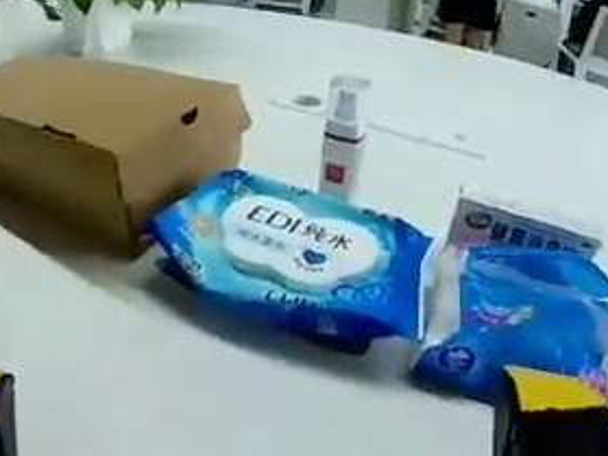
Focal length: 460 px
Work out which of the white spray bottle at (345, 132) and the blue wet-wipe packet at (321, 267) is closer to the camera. The blue wet-wipe packet is closer.
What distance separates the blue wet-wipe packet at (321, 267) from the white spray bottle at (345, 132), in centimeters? It's about 10.6 centimeters.
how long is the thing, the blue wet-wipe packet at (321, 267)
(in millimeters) Around 177 millimeters, longest side.
